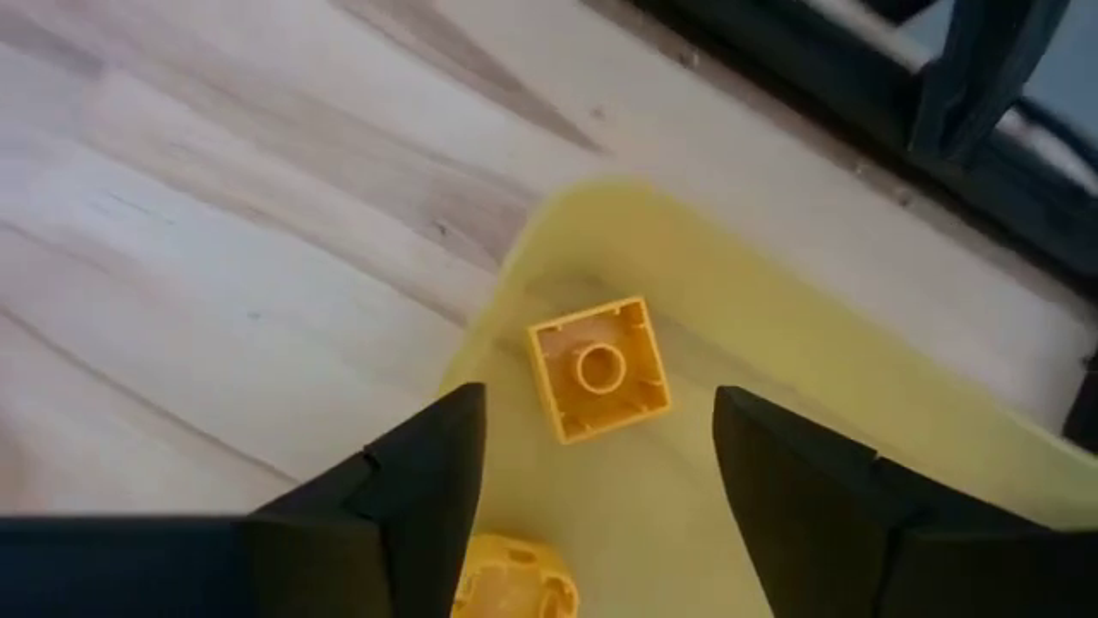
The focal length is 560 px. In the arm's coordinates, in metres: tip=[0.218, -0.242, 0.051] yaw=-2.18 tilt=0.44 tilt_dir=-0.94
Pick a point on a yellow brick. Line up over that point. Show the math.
Yellow brick: at (597, 371)
Going straight down, the gripper lands at: (563, 389)
Offset right in the picture ~ 0.010 m
Offset up in the picture ~ 0.005 m
Picture right, in the arm's axes = (cos(yaw), sin(yaw)) = (cos(-2.18), sin(-2.18)) = (-0.572, -0.820)
Picture up, in the arm's axes = (-sin(yaw), cos(yaw)) = (0.820, -0.572)
Move = offset right * picture right + offset up * picture up = 0.010 * (-0.572, -0.820) + 0.005 * (0.820, -0.572) = (-0.002, -0.011) m
Goal = tip + move = (0.218, -0.242) + (-0.002, -0.011) = (0.216, -0.253) m
Length of the move = sqrt((-0.002)**2 + (-0.011)**2) = 0.011 m
Lined up before the move (within 0.02 m)? 0.011 < 0.02, so yes
